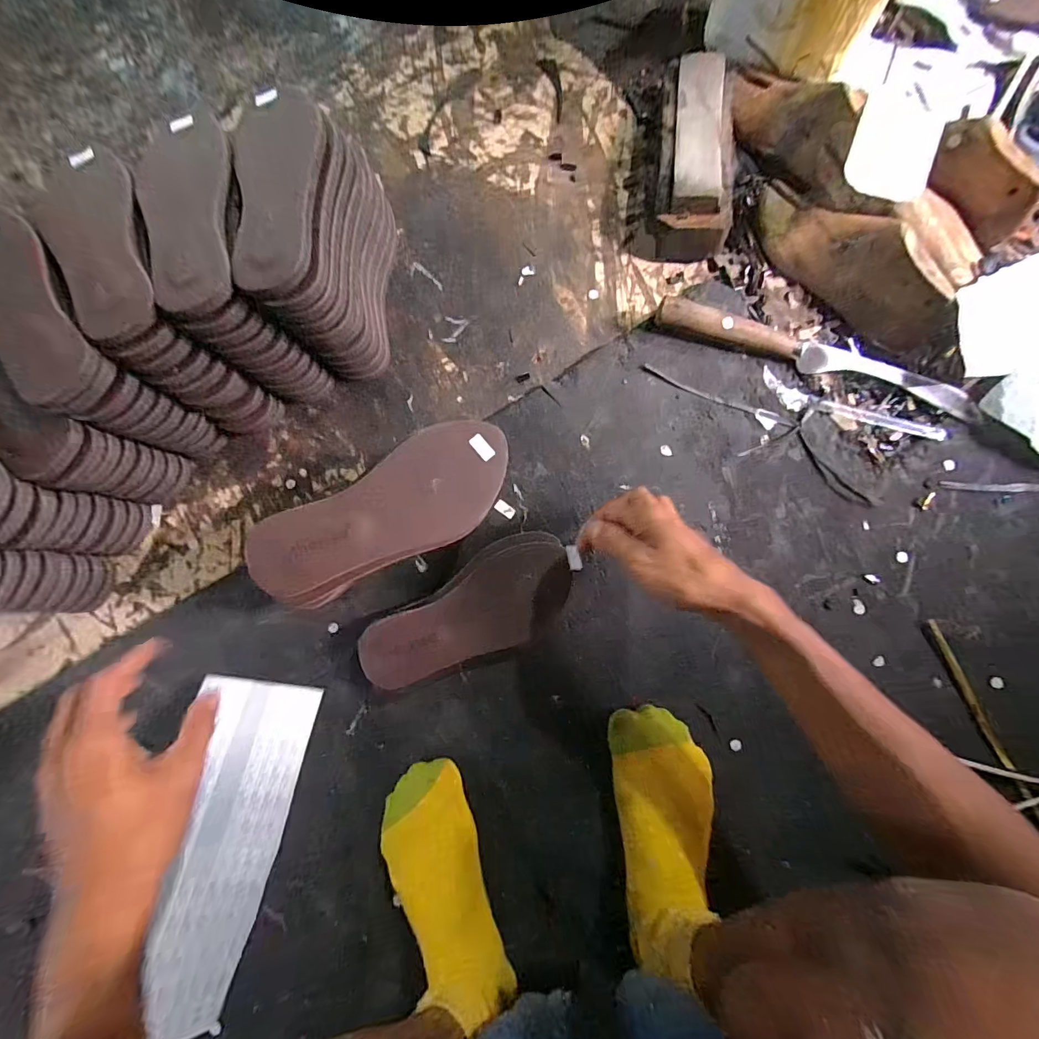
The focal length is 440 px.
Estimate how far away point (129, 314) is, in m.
0.431
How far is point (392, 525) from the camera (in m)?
0.387
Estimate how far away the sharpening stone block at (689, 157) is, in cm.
51.9
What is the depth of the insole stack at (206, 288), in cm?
47.8
